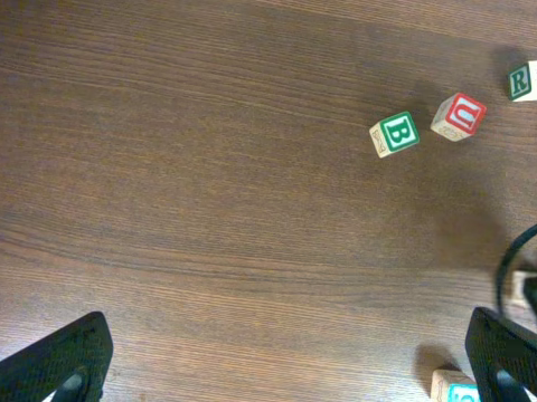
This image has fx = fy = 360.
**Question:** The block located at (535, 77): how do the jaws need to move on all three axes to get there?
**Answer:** Right 8.8 inches, up 1.2 inches and forward 10.8 inches.

